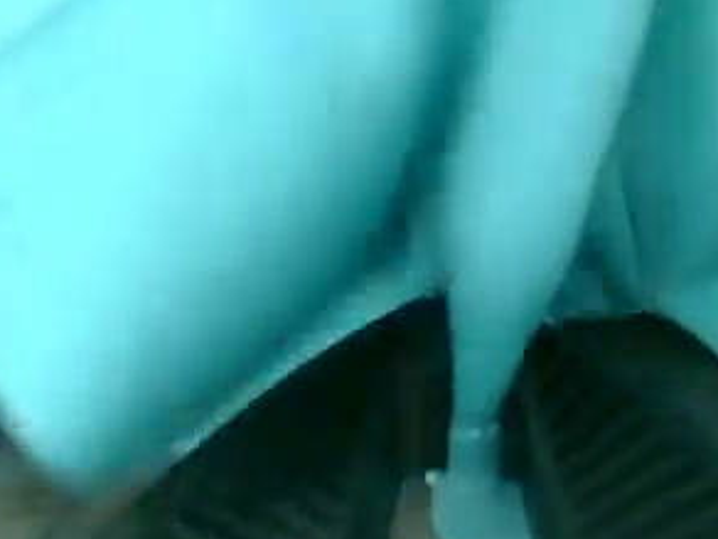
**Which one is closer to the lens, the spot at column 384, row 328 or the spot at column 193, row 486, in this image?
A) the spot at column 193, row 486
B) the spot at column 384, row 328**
A) the spot at column 193, row 486

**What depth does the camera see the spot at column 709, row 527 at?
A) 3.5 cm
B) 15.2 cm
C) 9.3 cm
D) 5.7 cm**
C) 9.3 cm

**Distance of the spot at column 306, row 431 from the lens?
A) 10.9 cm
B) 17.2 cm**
A) 10.9 cm

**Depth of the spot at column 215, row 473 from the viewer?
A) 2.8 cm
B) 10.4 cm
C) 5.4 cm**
B) 10.4 cm

